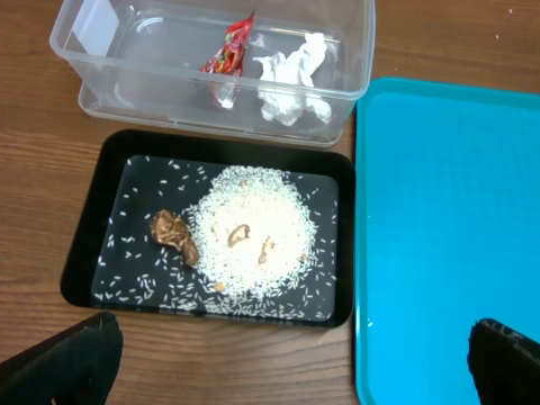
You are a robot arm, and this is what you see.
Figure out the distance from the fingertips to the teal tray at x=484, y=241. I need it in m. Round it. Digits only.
0.39
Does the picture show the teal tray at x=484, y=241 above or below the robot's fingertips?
above
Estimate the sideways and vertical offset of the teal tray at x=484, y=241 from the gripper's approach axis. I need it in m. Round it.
0.22 to the right, 0.15 down
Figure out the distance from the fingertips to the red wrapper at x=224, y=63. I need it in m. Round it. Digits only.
0.39
